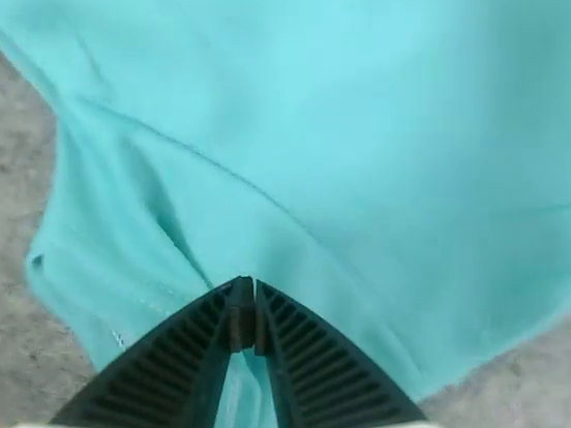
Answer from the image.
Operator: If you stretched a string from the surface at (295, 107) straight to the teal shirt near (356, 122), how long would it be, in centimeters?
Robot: Roughly 2.0 cm.
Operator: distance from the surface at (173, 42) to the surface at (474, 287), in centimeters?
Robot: It's about 12.3 cm.
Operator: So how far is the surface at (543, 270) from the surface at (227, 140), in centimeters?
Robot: Around 11.1 cm, point to point.
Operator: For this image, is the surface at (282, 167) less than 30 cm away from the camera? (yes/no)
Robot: yes
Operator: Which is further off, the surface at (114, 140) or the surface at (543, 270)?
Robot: The surface at (543, 270) is further away.
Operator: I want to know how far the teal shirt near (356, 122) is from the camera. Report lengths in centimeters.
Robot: About 14.8 cm from the camera.
